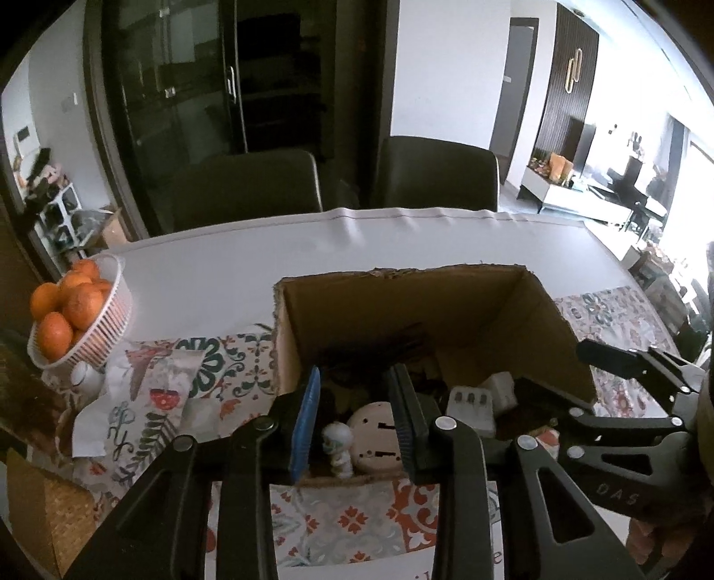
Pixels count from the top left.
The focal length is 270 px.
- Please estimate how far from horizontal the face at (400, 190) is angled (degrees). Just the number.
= 69
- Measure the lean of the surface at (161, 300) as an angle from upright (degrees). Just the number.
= 90
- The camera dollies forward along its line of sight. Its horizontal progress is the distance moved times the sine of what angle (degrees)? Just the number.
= 44
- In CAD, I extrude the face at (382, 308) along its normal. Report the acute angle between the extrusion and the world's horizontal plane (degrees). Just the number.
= 2
